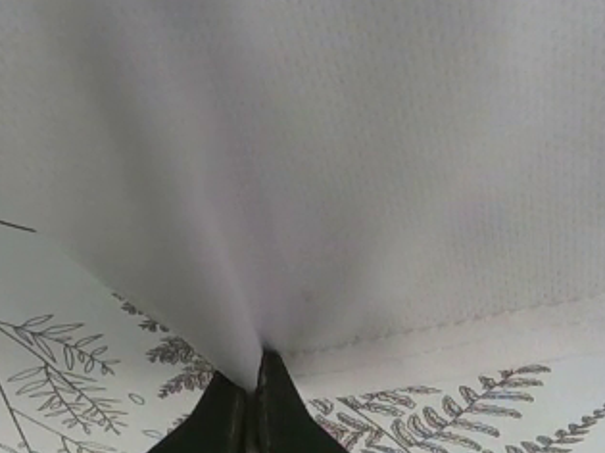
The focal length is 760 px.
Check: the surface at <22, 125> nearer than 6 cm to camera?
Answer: no
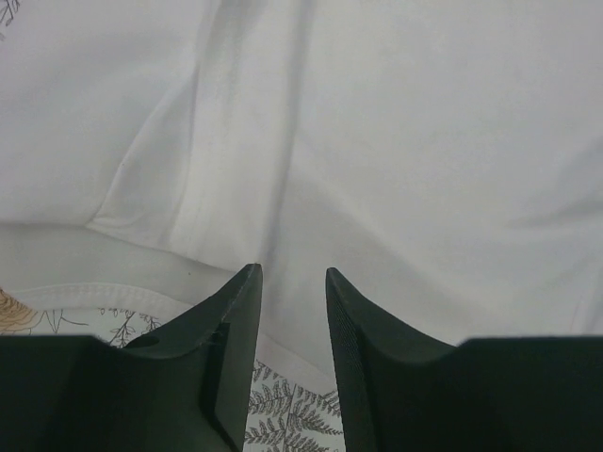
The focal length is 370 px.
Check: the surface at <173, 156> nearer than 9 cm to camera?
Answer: no
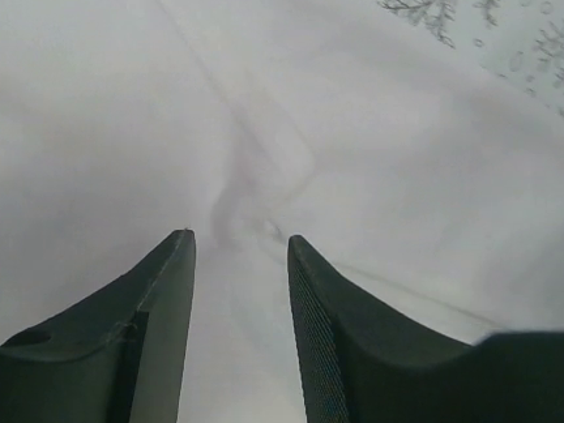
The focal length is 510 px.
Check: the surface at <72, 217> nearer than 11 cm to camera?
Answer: no
